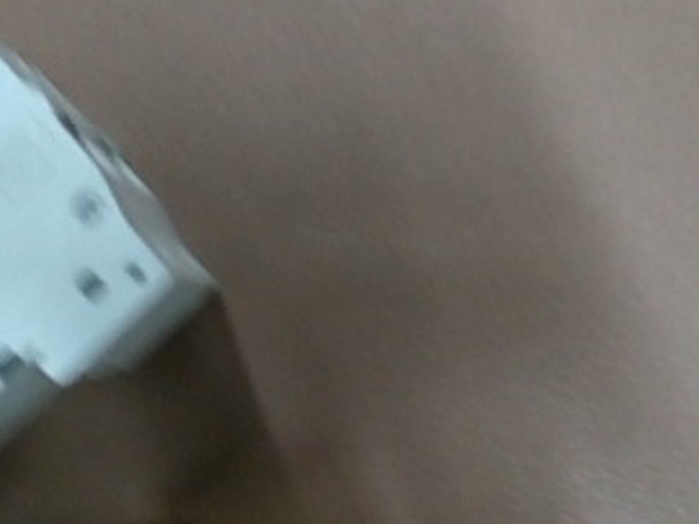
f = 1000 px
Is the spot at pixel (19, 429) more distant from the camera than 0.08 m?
Yes
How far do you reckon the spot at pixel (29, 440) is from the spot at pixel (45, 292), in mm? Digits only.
44
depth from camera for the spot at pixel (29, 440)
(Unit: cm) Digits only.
15.6
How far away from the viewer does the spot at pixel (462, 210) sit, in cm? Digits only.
15.6
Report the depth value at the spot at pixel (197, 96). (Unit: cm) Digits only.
15.8
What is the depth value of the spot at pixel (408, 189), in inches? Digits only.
6.2
